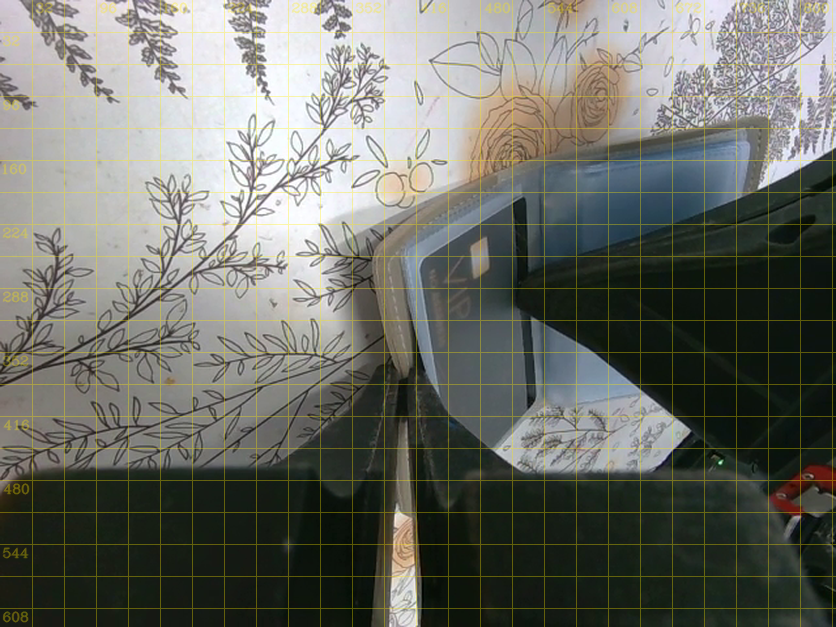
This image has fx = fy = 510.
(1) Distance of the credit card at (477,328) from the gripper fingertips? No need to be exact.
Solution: 0.03 m.
